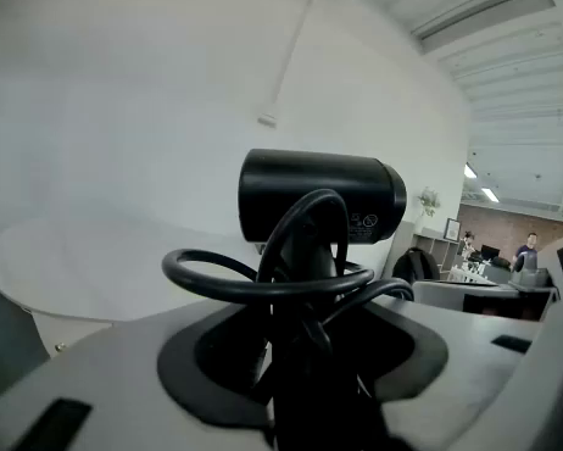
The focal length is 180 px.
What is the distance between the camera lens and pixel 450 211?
4.441 feet

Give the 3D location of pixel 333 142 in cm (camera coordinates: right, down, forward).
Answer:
(26.0, -42.5, 84.9)

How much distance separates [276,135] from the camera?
30.24 inches

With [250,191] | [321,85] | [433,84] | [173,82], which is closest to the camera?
[250,191]

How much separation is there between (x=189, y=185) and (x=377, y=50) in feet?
4.469

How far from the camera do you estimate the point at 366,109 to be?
0.848m

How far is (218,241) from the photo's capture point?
2.640ft

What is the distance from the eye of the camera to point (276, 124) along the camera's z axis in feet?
2.415

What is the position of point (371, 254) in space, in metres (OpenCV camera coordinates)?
(0.581, 0.200, 1.124)

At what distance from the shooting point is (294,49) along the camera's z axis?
26.15 inches

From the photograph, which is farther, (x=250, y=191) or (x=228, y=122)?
(x=228, y=122)

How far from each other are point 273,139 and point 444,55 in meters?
1.797

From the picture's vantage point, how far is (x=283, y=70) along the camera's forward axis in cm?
68.6

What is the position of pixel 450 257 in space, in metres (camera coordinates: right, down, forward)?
(1.532, 0.350, 1.298)

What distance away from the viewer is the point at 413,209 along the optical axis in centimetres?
115.4

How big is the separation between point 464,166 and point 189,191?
7.854ft

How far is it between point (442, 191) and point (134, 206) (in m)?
2.123

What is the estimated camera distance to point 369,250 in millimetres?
1112

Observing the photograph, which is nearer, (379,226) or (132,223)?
(379,226)

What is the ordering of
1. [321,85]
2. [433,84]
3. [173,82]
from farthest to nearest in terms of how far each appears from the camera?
1. [433,84]
2. [321,85]
3. [173,82]

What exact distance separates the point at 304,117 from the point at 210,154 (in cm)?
46.3

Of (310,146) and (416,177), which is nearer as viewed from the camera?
(310,146)

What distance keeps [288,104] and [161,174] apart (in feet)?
2.093
